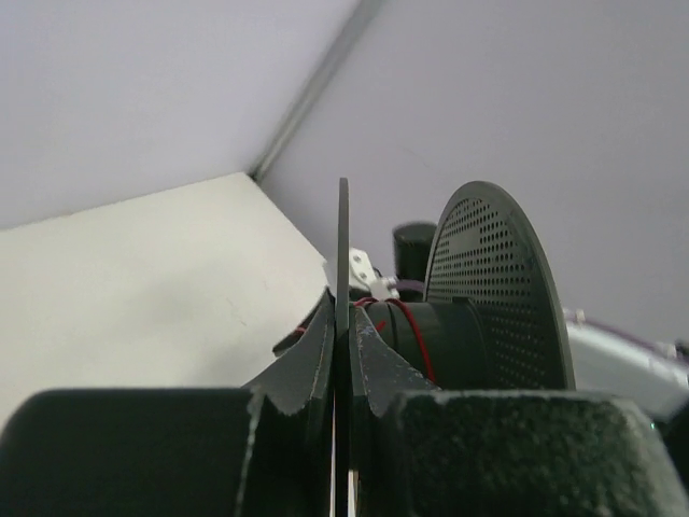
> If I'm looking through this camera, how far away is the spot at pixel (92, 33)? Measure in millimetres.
434 millimetres.
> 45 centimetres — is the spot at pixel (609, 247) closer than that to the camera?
Nope.
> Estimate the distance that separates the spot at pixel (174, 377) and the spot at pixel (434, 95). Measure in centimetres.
64.2 centimetres.
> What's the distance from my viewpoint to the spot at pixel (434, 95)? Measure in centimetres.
77.3 centimetres.
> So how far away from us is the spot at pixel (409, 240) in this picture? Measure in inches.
18.2 inches.
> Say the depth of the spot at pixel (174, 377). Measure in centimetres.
57.0 centimetres.
